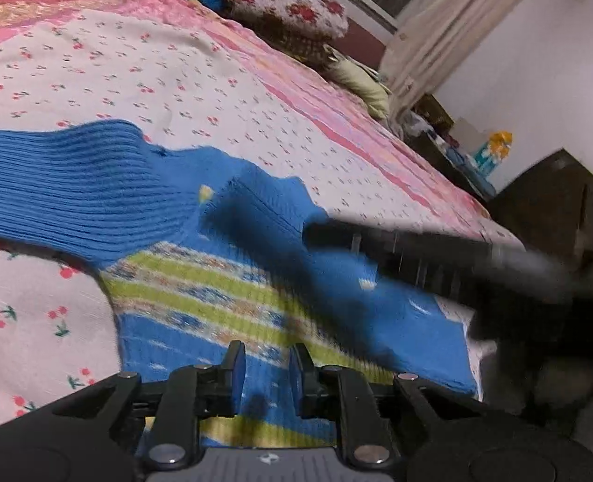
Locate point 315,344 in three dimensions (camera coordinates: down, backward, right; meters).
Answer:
(0.067, -0.220, 0.013)

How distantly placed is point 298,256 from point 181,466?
18.4 centimetres

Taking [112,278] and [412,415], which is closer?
[412,415]

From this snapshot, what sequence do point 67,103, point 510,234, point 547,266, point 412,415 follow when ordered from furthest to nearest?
point 510,234
point 67,103
point 547,266
point 412,415

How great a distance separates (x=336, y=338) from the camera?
22.9 cm

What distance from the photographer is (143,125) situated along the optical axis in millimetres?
268

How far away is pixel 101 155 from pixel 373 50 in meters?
2.15

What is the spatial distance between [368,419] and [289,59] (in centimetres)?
118.8

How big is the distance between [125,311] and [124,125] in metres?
0.12

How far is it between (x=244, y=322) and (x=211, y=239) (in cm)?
5.7

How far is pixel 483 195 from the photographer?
1614 millimetres

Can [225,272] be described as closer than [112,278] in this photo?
No

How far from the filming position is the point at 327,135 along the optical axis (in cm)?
63.9

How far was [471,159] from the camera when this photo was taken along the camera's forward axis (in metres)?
1.65

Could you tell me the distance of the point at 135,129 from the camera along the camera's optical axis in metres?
0.20

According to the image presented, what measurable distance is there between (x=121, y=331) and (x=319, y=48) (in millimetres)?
1786

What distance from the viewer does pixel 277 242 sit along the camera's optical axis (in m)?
0.23

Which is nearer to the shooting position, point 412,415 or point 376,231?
point 412,415

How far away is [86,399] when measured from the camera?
7.0 cm

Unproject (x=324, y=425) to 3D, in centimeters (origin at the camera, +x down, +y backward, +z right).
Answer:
(11.1, -19.0, 1.9)

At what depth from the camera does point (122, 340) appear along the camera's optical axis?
14.9 cm

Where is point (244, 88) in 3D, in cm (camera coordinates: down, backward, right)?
(-23.2, -49.1, -7.5)

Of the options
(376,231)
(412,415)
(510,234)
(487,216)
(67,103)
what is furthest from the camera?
(487,216)
